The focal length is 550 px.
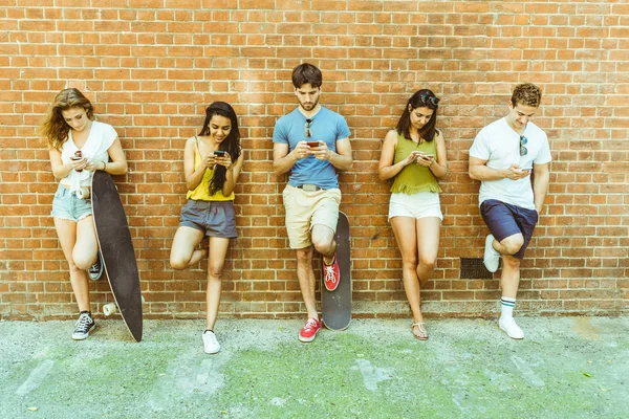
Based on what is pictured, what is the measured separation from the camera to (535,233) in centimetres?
503

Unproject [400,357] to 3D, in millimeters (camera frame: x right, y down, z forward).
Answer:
(670, 1149, 4223)

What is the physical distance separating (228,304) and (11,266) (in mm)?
1954

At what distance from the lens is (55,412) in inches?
136

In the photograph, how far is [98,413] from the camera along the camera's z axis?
345 centimetres

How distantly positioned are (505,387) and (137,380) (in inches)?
102

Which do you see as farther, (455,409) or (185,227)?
(185,227)

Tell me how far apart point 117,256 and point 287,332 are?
1.57m

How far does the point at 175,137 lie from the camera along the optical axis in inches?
187

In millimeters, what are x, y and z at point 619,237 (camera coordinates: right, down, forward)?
(2823, 258, 5055)

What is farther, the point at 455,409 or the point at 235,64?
the point at 235,64

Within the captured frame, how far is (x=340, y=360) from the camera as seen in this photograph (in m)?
4.16

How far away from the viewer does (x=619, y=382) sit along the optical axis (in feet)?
12.7

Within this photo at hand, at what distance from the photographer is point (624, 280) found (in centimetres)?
512

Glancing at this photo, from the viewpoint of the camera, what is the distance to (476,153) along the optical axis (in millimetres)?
4664

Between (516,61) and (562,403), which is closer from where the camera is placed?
(562,403)

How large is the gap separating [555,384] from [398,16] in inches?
125

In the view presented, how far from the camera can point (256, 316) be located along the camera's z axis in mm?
5023

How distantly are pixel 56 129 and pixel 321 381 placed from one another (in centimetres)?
292

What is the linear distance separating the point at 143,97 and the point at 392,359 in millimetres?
3011

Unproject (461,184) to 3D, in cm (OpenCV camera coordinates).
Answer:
(133, -22, 493)
